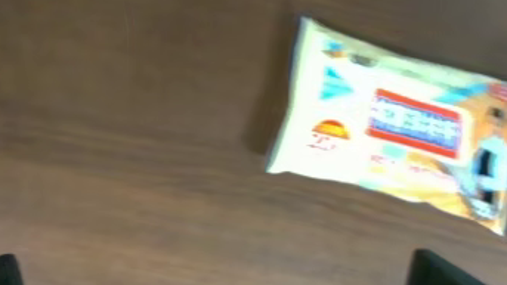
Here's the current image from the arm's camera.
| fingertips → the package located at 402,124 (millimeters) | 340 |
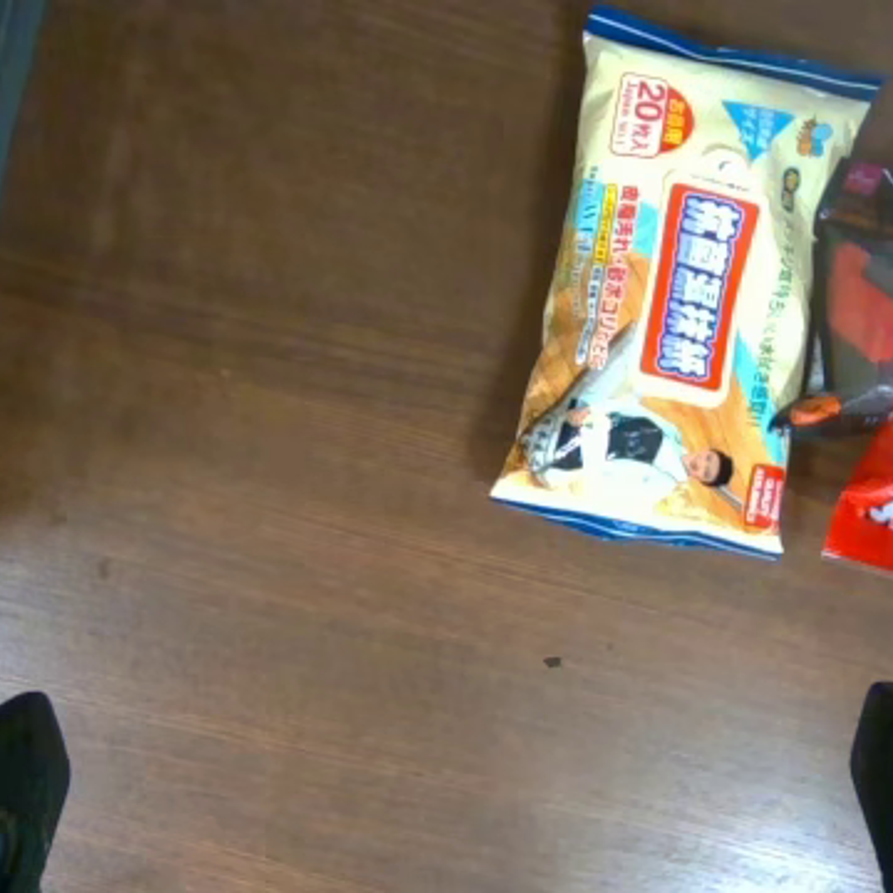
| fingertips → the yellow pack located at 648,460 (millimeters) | 268 |
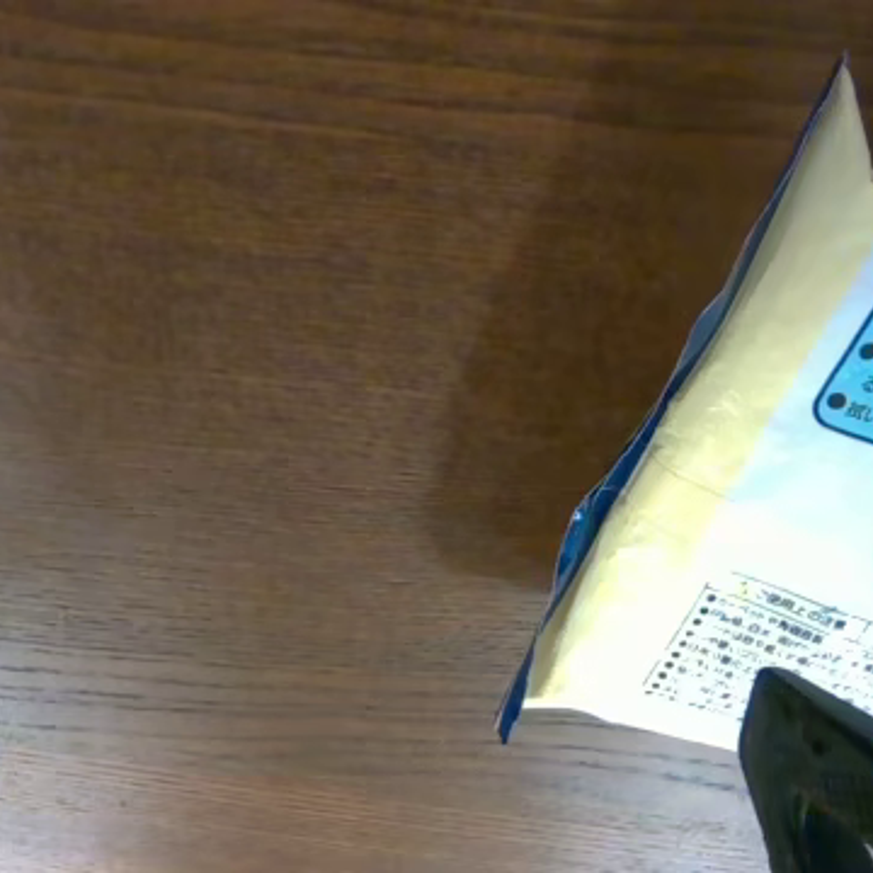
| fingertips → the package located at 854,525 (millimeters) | 104 |
